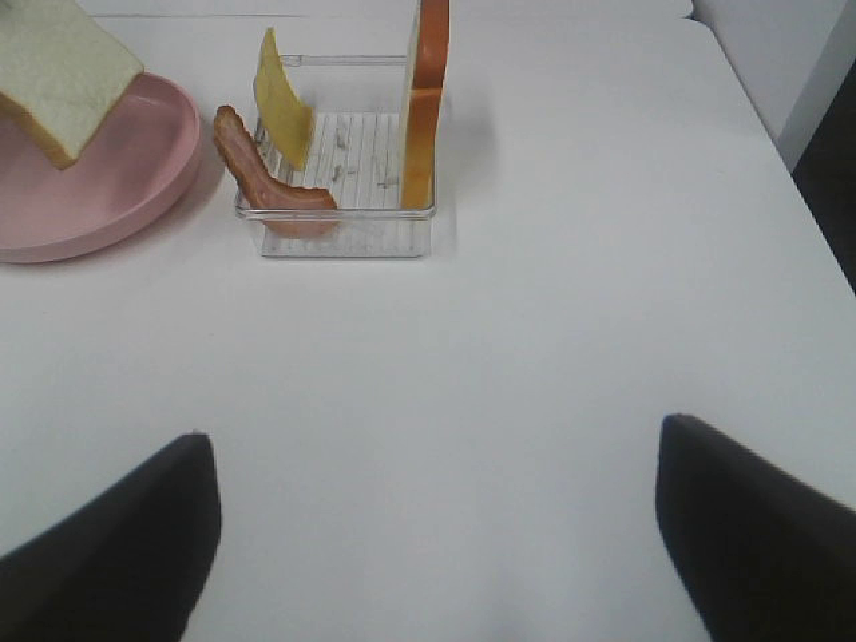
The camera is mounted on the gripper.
In which direction, left or right, would the bacon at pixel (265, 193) travel across the frame if it were taken away from the middle?
(A) right (B) left
(B) left
Suppose the bacon gets flicked horizontally so it crosses the whole picture before leaving. Does it go left or right?
(A) right (B) left
(A) right
